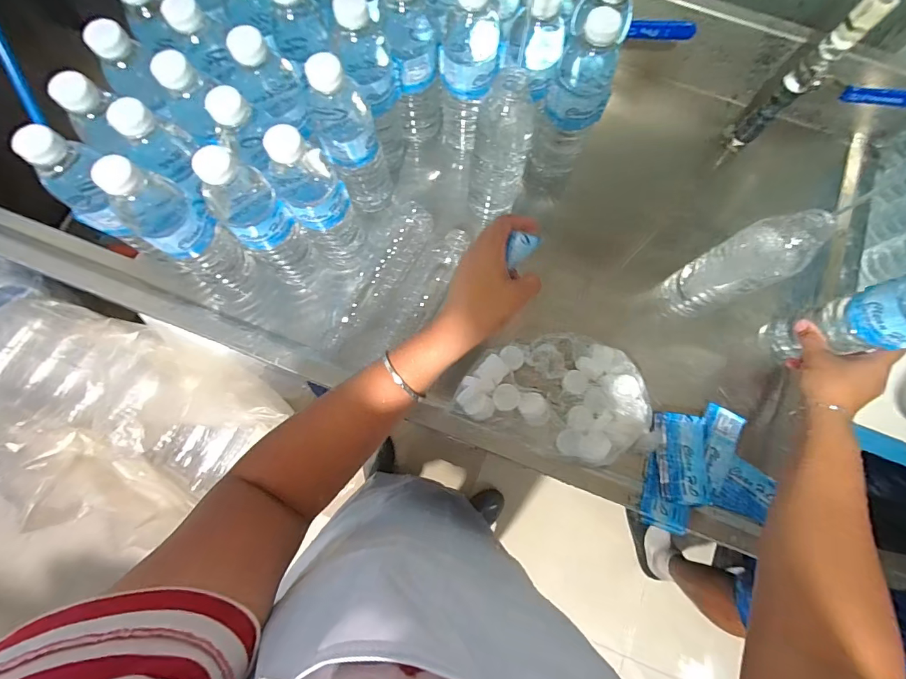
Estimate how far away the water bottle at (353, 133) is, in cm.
45.0
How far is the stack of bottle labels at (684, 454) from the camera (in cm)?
47.2
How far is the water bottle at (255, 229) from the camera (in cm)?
43.1
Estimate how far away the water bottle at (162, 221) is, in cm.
42.3
